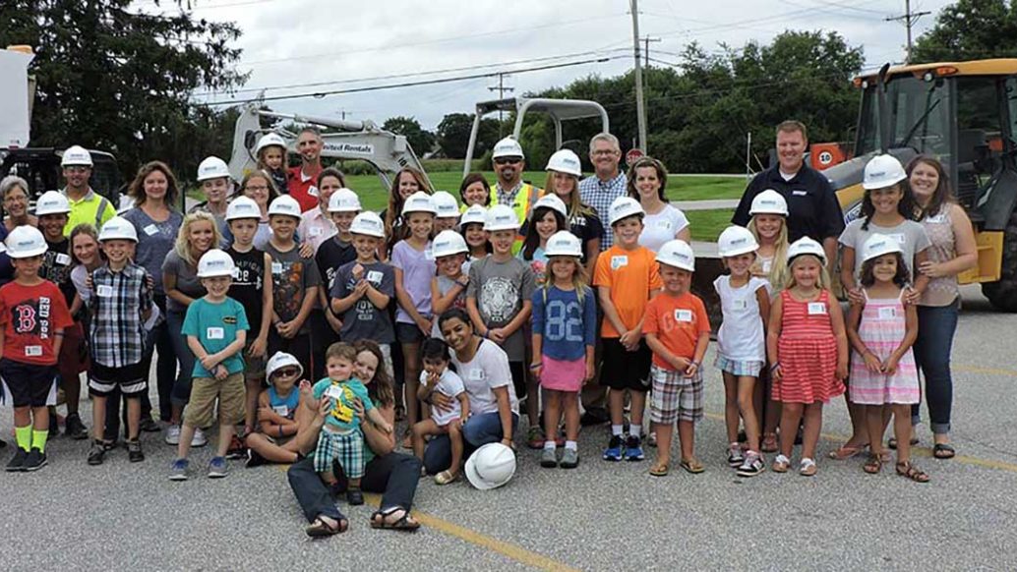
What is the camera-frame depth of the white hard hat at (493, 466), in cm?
517.6
